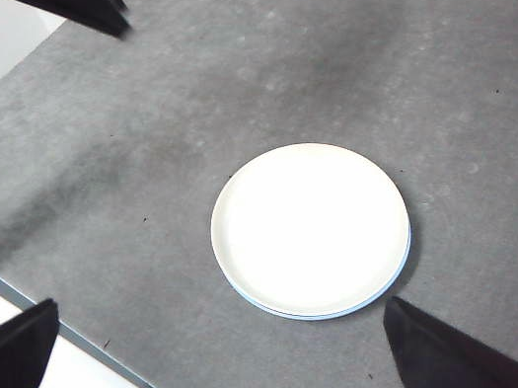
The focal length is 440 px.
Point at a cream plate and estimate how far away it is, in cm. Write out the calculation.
Pixel: (310, 230)
Endpoints: (210, 232), (410, 232)
Size in the image = 410 - 210 = 200 px
Physical size ≈ 20.8 cm
Distance from the camera = focal length · physical size / size in the image = 440 · 20.8 / 200 = 45.8 cm
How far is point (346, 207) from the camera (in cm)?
49.2
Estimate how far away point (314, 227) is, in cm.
48.9
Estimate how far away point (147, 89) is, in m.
0.71
